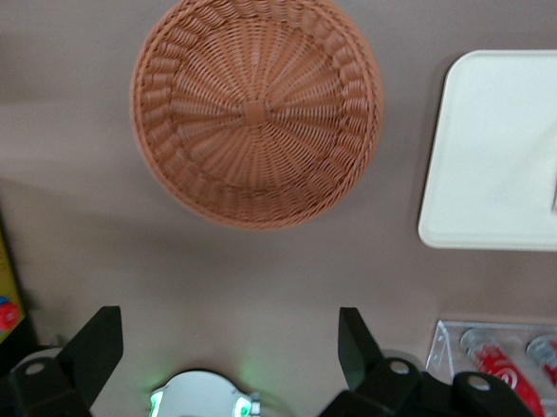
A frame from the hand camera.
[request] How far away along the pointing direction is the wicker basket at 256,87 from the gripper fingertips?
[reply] 31.7 cm from the fingertips.
